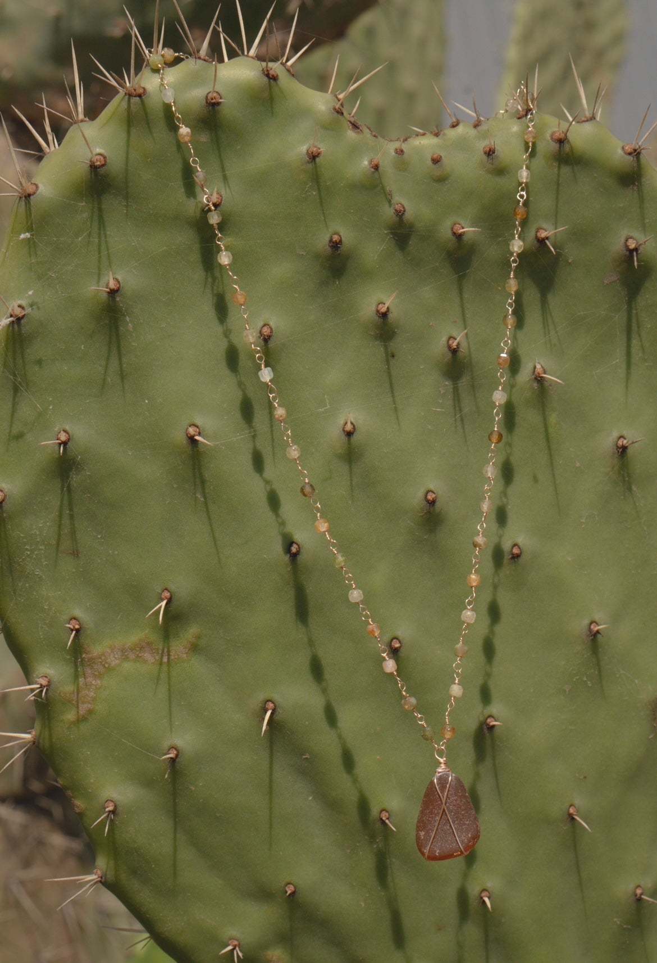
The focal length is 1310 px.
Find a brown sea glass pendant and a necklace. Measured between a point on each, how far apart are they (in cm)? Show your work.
Brown sea glass pendant: pixel (446, 819), depth ≈ 38.1 cm
Necklace: pixel (443, 789), depth ≈ 38.4 cm
Gap across the image ≈ 0.8 cm
Depth gap = 38.4 − 38.1 = 0.3 cm
Straight-line distance = √(gap across the image² + depth gap²) = √(0.8² + 0.3²) = 0.9 cm
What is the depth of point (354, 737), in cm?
39.5
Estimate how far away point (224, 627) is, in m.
0.39
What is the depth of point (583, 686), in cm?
40.4
